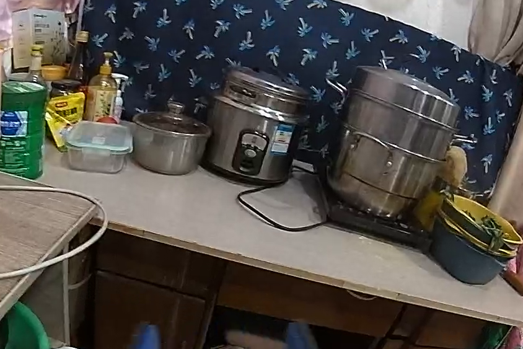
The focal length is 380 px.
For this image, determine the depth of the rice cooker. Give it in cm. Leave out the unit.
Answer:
84.2
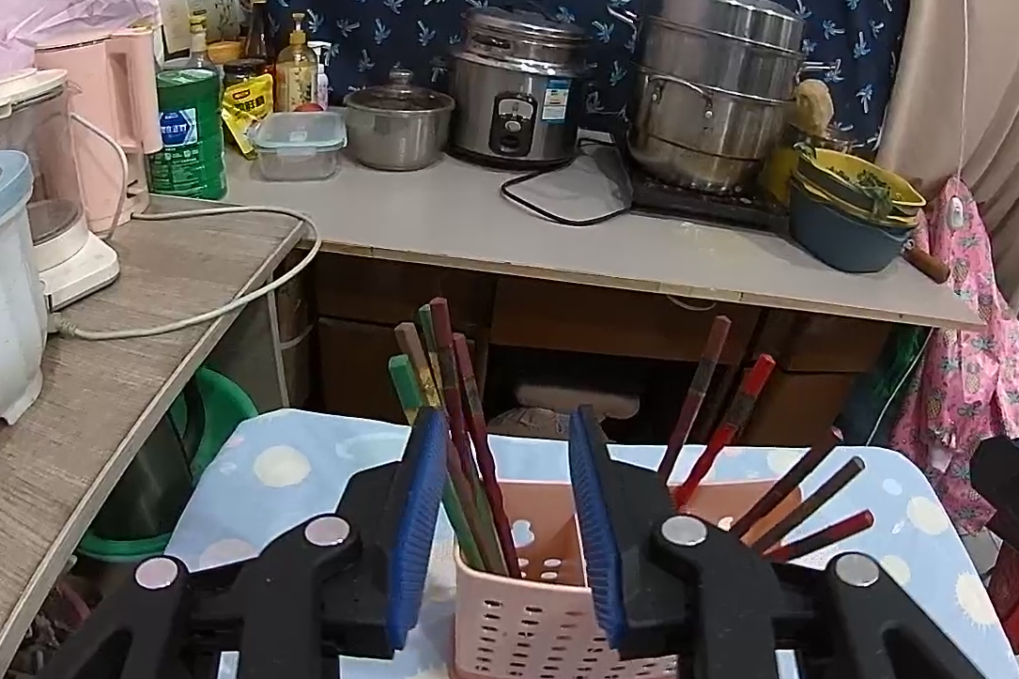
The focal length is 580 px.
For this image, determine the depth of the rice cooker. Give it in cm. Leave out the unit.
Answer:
89.8
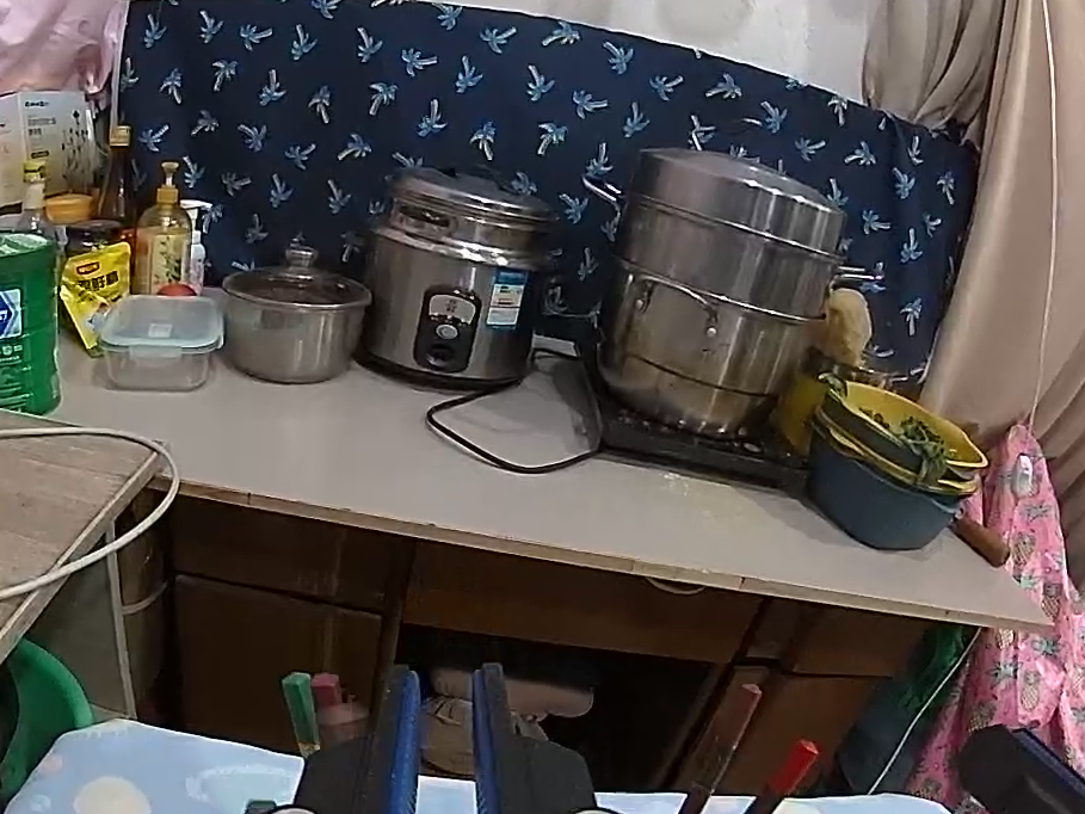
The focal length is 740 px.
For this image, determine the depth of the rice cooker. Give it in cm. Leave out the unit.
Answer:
85.4
